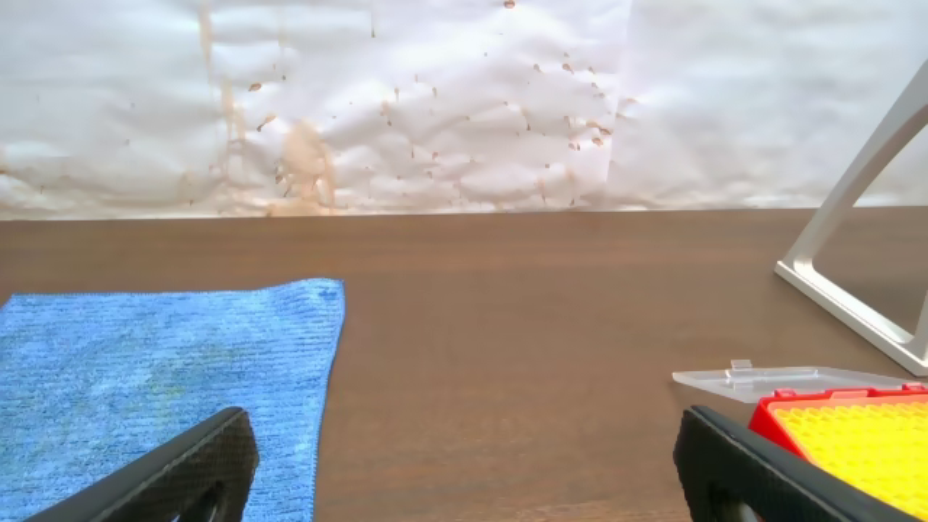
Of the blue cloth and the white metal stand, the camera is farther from the white metal stand.
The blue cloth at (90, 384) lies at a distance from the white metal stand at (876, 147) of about 64 cm.
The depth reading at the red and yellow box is 24 cm.
